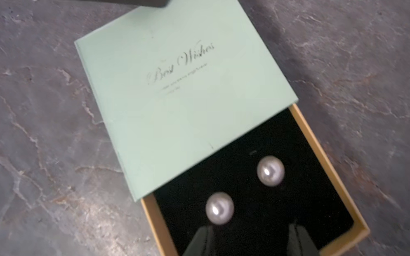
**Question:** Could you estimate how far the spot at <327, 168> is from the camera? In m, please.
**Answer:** About 0.13 m from the camera.

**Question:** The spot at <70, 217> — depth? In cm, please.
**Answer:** 19 cm from the camera.

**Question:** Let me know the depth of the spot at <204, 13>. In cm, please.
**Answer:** I'd say 15 cm.

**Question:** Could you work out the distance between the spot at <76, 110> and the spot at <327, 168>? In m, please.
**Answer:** About 0.16 m, straight-line.

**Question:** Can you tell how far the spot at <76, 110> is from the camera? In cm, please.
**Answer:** Roughly 20 cm.

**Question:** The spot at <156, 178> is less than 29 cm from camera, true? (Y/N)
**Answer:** Y.

